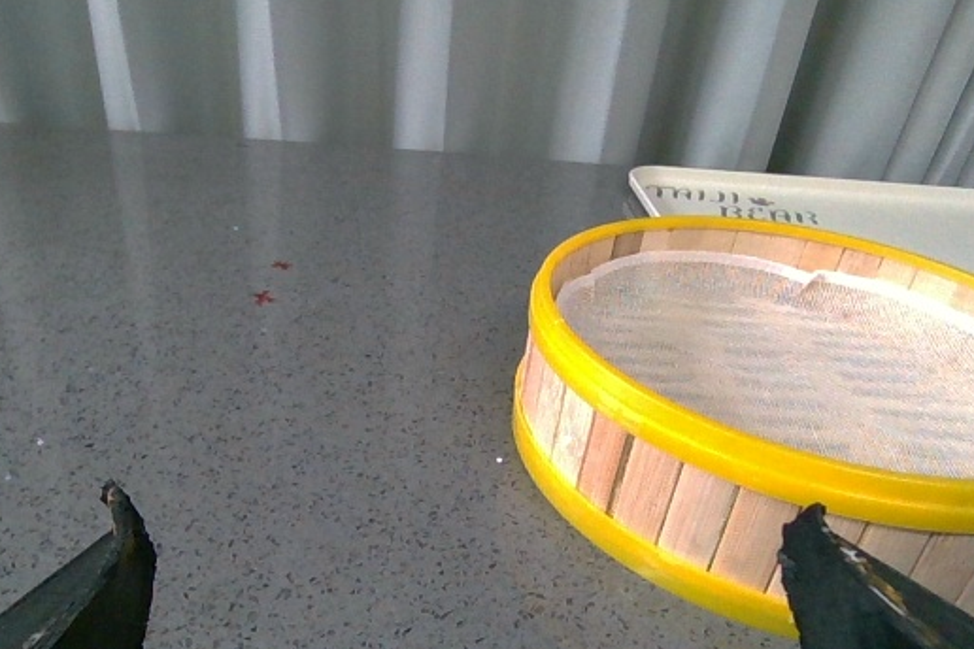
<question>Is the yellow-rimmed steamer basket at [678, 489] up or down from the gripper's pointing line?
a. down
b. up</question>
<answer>a</answer>
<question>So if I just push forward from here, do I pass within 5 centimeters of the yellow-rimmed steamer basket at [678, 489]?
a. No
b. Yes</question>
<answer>a</answer>
